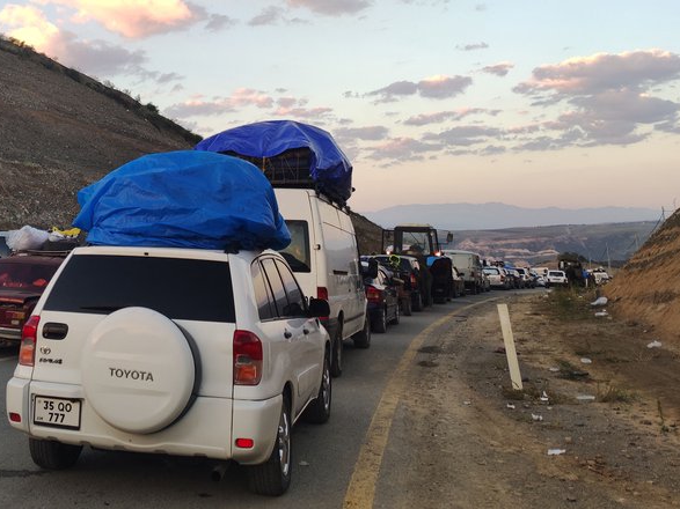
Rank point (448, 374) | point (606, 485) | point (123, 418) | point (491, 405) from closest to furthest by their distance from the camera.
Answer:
point (123, 418) → point (606, 485) → point (491, 405) → point (448, 374)

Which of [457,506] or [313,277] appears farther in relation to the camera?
[313,277]

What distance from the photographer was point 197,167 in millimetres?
5498

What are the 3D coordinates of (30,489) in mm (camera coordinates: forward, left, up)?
(4760, 2069, -1577)

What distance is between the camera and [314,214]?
9161mm

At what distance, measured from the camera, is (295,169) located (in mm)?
10806

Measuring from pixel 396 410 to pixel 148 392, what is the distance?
4.12m

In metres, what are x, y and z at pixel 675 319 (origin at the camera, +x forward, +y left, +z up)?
(14.28, -6.82, -1.33)

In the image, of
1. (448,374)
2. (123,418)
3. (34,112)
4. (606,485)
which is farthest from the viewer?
(34,112)

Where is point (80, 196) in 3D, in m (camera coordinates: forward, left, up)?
(6.04, 2.21, 0.50)

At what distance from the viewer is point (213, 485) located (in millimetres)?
5019

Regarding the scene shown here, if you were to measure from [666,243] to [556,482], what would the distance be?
61.3 feet

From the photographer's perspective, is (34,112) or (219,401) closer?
(219,401)

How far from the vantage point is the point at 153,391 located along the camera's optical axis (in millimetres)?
4225

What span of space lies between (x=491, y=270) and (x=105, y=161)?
25.9 meters

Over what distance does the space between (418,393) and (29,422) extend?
207 inches

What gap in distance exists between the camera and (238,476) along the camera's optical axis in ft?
17.1

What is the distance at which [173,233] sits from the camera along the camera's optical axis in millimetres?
5125

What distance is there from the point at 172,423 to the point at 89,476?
122cm

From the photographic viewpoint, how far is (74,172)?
38.2 metres

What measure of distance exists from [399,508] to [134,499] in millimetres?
1743

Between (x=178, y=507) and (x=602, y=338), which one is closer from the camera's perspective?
(x=178, y=507)

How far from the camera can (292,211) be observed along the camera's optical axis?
362 inches
